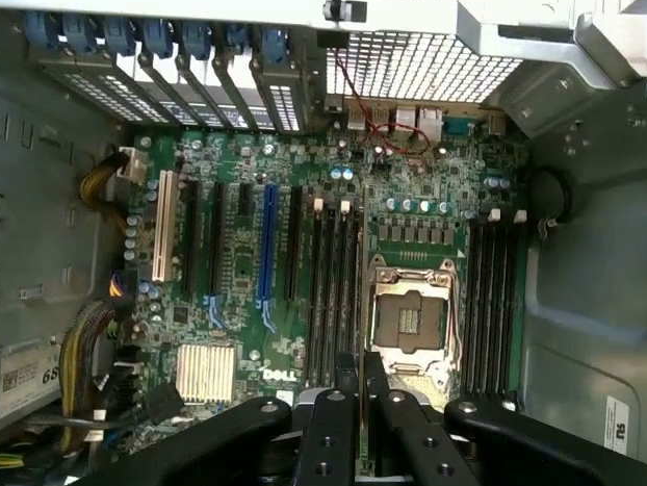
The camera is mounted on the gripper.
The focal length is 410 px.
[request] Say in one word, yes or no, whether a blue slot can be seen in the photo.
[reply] Yes
[request] Depth of the spot at pixel [249, 288] from the viewer?
[reply] 32.7 centimetres
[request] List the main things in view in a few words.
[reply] Green circuit board, computer case, slots, cables, heatsink, black gripper
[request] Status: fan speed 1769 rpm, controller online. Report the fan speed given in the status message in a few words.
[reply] 1769 rpm
[request] Can you see whether the spot at pixel [425, 51] or the motherboard @ [243, 264] is farther from the camera?
[reply] the motherboard @ [243, 264]
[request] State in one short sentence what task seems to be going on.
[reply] A robot gripper seems to be handling a thin board inside an open computer, perhaps to install or remove a memory module.
[request] For this image, determine the depth of the processor socket @ [408, 322].
[reply] 32.2 centimetres
